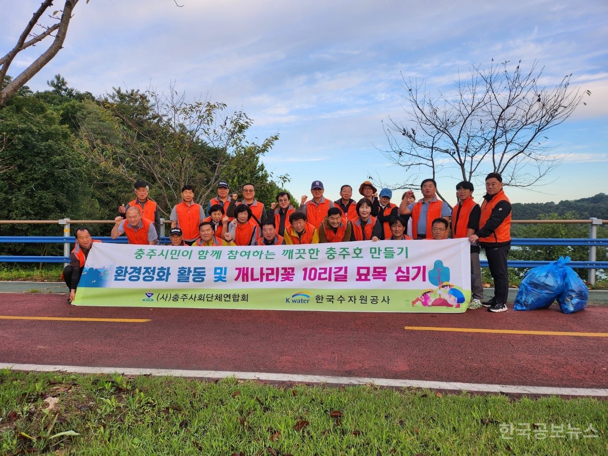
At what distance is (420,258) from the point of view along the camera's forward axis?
5879 mm

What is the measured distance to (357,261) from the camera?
596cm

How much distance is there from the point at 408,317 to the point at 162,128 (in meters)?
9.77

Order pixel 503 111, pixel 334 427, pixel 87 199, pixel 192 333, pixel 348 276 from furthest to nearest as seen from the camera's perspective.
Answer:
pixel 87 199, pixel 503 111, pixel 348 276, pixel 192 333, pixel 334 427

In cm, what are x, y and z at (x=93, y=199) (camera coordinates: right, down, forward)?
(-1323, -176, 2500)

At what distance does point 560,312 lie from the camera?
5676 millimetres

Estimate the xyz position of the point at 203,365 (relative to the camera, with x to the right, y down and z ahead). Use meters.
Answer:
(-0.98, 1.34, 3.88)

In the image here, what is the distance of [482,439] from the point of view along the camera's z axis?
248 cm

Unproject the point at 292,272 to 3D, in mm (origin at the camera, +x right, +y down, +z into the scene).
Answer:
(-168, 682, 6035)

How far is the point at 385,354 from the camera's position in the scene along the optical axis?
4141 mm

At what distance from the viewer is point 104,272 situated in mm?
6422

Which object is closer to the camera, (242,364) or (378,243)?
(242,364)

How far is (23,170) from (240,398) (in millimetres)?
22710

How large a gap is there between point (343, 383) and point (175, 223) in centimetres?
477

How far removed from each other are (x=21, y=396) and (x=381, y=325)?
383cm

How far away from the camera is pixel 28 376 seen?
3416 mm

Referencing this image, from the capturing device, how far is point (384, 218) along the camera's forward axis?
6.89 metres

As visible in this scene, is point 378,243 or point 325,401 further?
point 378,243

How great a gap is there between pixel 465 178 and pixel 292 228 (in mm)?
7256

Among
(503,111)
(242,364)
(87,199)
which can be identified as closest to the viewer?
(242,364)

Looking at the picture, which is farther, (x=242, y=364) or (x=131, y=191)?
(x=131, y=191)

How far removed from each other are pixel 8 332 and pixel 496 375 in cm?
567

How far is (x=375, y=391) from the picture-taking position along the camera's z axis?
10.5 feet
